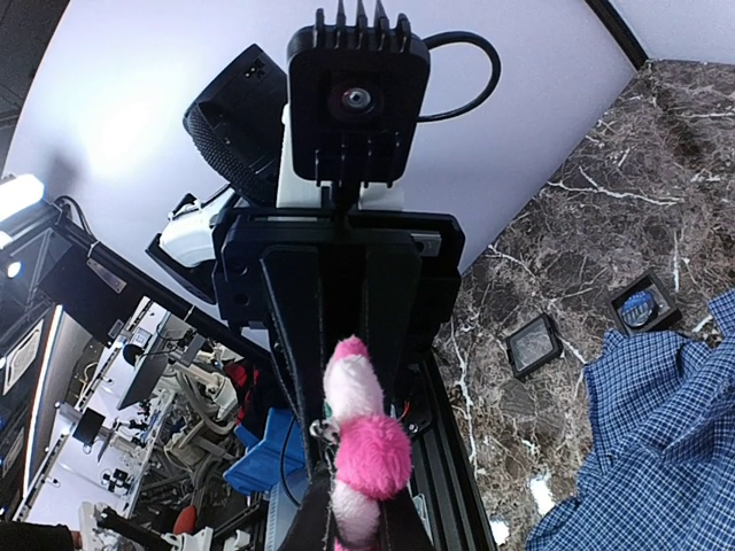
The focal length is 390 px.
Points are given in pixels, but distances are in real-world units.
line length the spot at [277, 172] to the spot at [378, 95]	0.123 m
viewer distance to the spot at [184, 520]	2.254 m
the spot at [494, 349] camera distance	0.533 m
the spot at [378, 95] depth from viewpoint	0.095 m
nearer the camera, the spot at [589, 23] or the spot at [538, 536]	the spot at [538, 536]
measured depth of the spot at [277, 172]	0.207 m
